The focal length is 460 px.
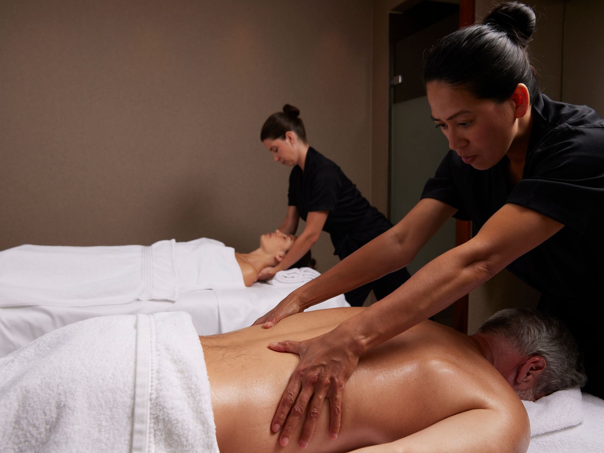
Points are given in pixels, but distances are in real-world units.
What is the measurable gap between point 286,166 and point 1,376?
9.37 feet

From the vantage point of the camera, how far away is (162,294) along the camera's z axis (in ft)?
6.50

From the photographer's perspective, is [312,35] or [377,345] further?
[312,35]

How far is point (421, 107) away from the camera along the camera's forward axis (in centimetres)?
304

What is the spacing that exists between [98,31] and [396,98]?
2.11 m

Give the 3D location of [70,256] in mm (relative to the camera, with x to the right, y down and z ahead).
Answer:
(-1068, 137, 2130)

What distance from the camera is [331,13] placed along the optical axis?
3585 mm

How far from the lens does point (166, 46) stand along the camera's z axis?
323cm

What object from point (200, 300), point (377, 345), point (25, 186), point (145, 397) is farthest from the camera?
point (25, 186)

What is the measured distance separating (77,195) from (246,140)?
1238 millimetres

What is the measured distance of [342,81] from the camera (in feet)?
12.0

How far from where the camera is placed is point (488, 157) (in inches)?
43.9

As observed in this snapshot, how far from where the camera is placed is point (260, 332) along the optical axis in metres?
1.16

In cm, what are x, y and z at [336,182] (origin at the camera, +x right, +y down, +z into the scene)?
(18, -23, 249)

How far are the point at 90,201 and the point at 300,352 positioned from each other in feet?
8.71

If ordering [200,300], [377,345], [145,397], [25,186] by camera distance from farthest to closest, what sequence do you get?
[25,186] → [200,300] → [377,345] → [145,397]

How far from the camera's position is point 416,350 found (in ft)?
3.45

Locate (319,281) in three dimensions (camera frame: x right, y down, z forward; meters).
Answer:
(0.05, 0.16, 1.38)

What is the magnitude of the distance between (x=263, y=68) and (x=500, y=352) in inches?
110

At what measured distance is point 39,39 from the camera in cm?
299

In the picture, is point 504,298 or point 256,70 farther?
point 256,70

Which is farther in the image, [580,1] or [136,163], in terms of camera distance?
[136,163]

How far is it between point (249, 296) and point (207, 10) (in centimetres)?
227
